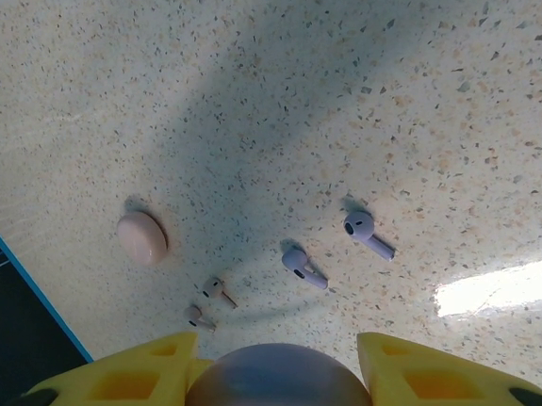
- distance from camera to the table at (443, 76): 5.8 inches
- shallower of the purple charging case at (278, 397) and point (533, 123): the purple charging case at (278, 397)
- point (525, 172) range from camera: 5.7 inches
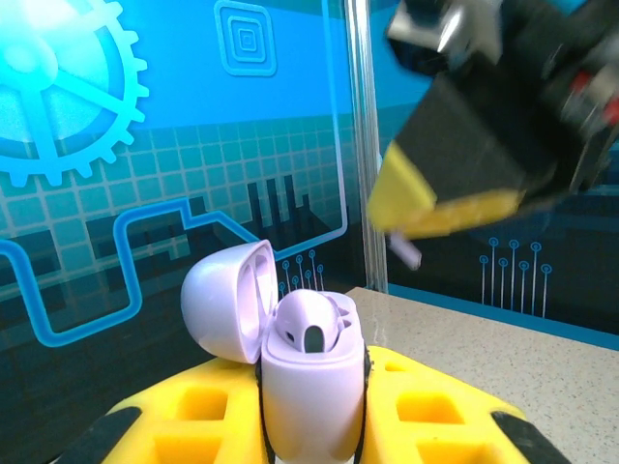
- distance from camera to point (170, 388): 2.8 inches
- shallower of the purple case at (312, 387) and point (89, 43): the purple case at (312, 387)
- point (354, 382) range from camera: 2.8 inches
